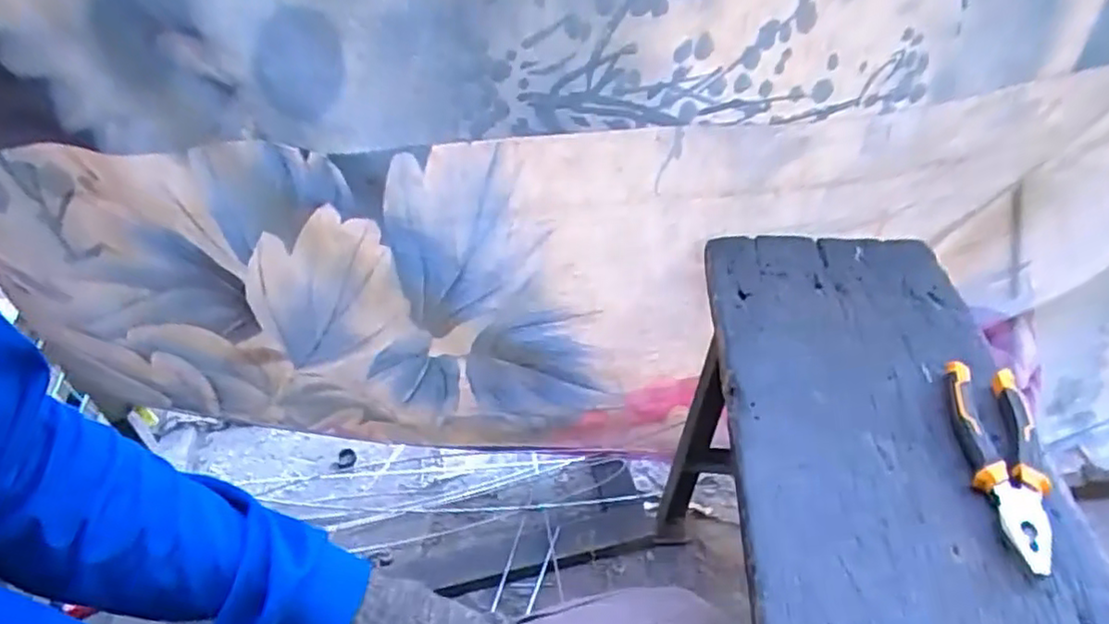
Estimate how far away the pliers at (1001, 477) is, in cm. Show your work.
Edge pixels: (969, 367), (1030, 570)
Actual size across the view ~ 16.6 cm
Apparent size = sqrt((1030 - 969)**2 + (570 - 367)**2) = 212 px
Focal length ~ 680 px
Distance from the camera = focal length * actual size / apparent size = 680 * 16.6 / 212 = 53.2 cm
